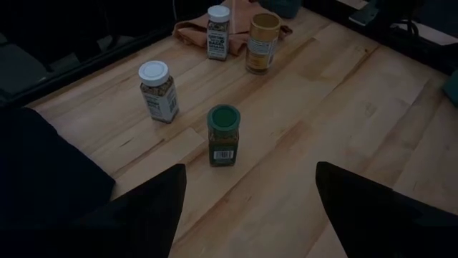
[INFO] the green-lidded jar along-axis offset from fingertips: 0.190 meters
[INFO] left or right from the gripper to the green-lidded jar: left
